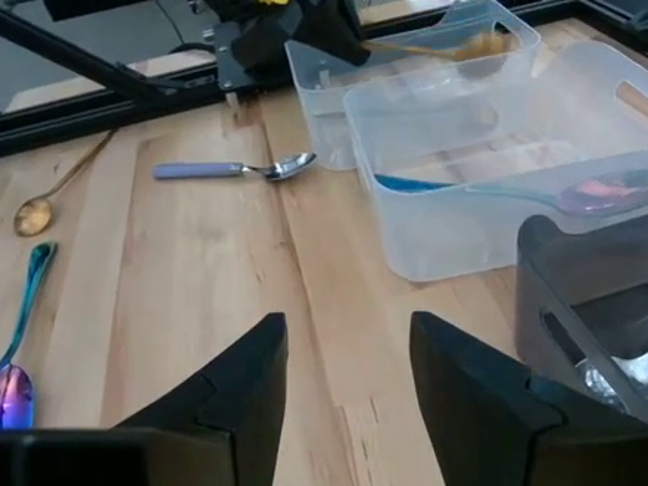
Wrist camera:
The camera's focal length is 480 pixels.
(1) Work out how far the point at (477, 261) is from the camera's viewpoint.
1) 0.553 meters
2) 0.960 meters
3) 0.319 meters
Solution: 3) 0.319 meters
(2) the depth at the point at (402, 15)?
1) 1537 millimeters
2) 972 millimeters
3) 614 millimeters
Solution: 3) 614 millimeters
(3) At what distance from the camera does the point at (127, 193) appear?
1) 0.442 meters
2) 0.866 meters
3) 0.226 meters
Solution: 1) 0.442 meters
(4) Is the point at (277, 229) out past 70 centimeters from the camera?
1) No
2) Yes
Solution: 1) No
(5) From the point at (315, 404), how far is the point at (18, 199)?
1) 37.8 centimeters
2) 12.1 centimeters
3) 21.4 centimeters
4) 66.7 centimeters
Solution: 1) 37.8 centimeters
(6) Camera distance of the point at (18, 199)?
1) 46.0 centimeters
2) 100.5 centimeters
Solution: 1) 46.0 centimeters
